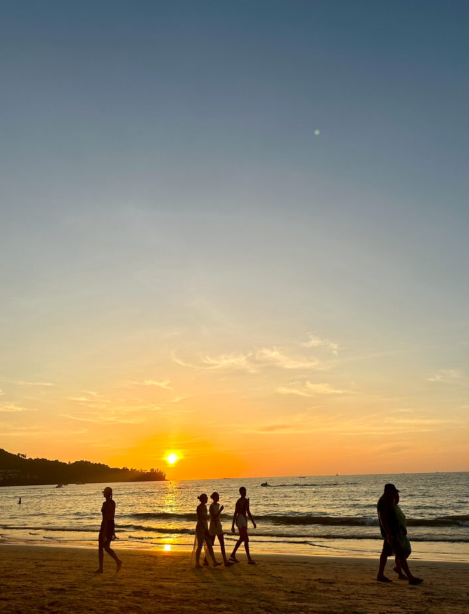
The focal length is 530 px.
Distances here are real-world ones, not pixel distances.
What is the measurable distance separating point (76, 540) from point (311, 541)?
1215 centimetres

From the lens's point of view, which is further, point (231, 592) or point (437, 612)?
point (231, 592)

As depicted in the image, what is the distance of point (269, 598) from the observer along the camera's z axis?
9907mm

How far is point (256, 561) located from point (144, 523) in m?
26.2

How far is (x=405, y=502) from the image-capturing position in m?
61.5

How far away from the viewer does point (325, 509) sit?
54.9 m

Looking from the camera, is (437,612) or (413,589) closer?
(437,612)

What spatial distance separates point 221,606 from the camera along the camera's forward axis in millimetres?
9055

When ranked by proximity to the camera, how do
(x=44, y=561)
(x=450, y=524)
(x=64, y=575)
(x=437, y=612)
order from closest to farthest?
(x=437, y=612), (x=64, y=575), (x=44, y=561), (x=450, y=524)

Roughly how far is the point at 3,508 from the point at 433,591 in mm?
70675

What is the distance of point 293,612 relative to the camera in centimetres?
862

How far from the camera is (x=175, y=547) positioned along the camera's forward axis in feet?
76.5

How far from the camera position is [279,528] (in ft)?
116

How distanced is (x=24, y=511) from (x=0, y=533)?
2921cm

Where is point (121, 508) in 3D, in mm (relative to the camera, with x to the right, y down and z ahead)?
(-15148, 27089, 71399)

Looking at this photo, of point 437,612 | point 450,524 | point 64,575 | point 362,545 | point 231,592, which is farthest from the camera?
point 450,524

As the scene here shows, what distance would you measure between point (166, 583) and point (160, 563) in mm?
4646

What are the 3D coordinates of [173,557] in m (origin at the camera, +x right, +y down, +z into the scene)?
(-2.07, 8.59, 18.25)

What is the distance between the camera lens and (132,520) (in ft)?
150

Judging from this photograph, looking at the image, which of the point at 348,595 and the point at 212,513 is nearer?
the point at 348,595

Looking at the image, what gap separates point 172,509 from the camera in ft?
219

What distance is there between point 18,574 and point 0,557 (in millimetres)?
5935

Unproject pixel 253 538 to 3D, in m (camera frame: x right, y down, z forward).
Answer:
(1.05, 12.97, 29.68)
